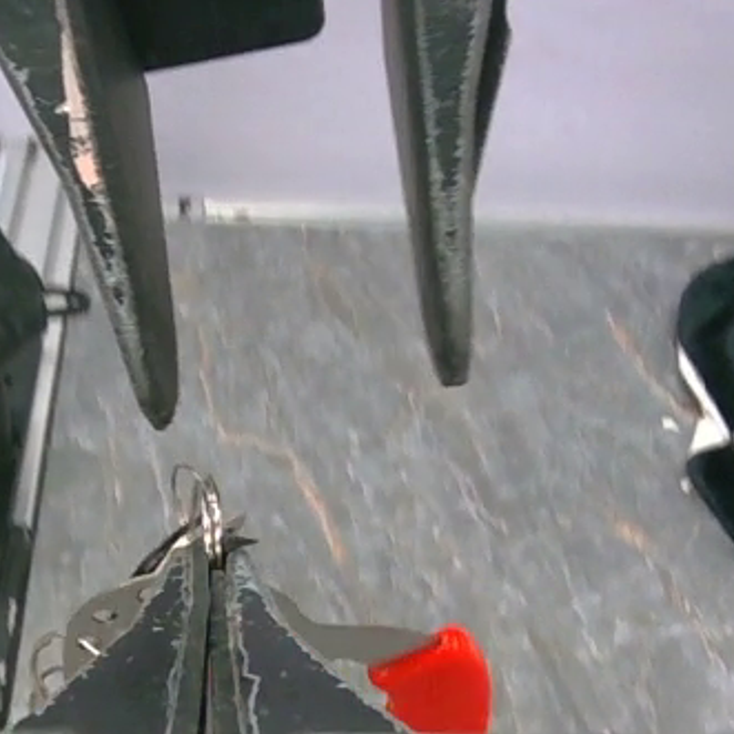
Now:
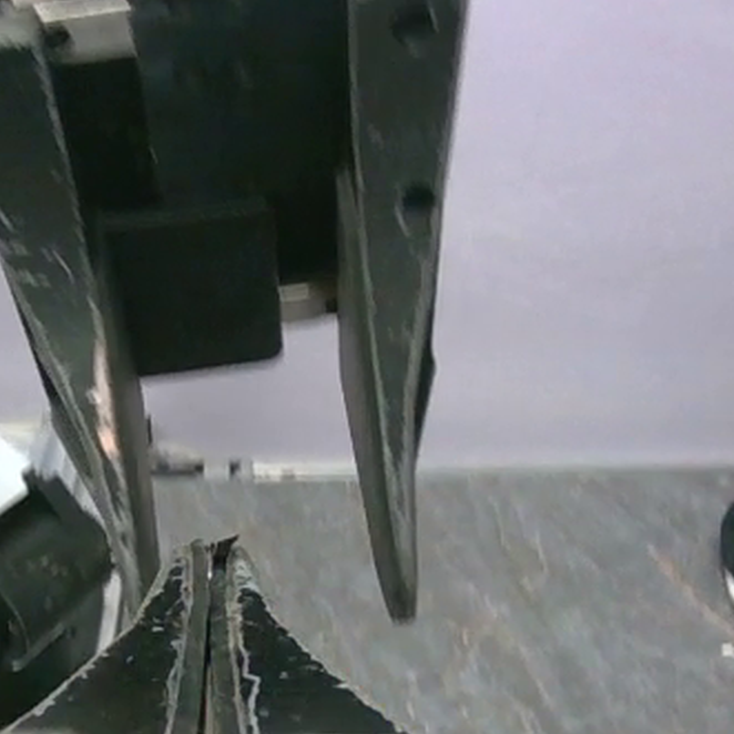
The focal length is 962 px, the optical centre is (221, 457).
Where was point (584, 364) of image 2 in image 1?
[566, 110]
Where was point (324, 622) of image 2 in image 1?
[270, 378]
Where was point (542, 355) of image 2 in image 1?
[523, 97]
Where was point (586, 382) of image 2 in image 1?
[566, 130]
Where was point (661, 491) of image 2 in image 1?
[627, 254]
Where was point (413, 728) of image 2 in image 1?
[351, 489]
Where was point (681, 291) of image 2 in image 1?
[684, 32]
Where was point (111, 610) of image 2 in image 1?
[50, 358]
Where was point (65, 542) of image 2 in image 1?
out of view
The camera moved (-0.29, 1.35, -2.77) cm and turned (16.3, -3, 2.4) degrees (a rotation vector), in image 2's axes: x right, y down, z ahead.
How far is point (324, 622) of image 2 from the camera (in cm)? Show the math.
Same point in image 1: (270, 378)
Lens distortion: small
With the camera's turn undone = (270, 378) rotated by (-16.3, 3, -2.4) degrees = (325, 652)
Disparity in y = 652 - 622 = 30 px
Pixels from centre = 652 - 457 = 195 px
Depth = (focal length * move down - pixels from centre * move ahead) / disparity = (962 * 1.35 - 195 * (-2.77)) / 30 = (1298.7 - (-540.15)) / 30 = 1838.85 / 30 = 61.3 cm
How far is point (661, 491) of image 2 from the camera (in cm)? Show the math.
Same point in image 1: (627, 254)
Lens distortion: small
With the camera's turn undone = (627, 254) rotated by (-16.3, 3, -2.4) degrees = (675, 511)
Disparity in y = 511 - 491 = 20 px
Pixels from centre = 511 - 457 = 54 px
Depth = (focal length * move down - pixels from centre * move ahead) / disparity = (962 * 1.35 - 54 * (-2.77)) / 20 = (1298.7 - (-149.58)) / 20 = 1448.28 / 20 = 72.4 cm
